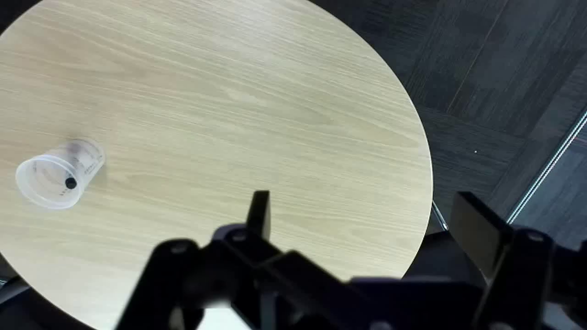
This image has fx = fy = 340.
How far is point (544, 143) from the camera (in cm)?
183.8
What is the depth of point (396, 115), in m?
0.595
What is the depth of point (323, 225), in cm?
71.2
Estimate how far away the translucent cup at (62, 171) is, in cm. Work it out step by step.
Real size ≈ 9.6 cm
Endpoints: (51, 149), (76, 201)
Apparent size = √((76 - 51)² + (201 - 149)²) = 58 px
Depth = focal length · real size / apparent size = 340 · 9.6 / 58 = 56.3 cm
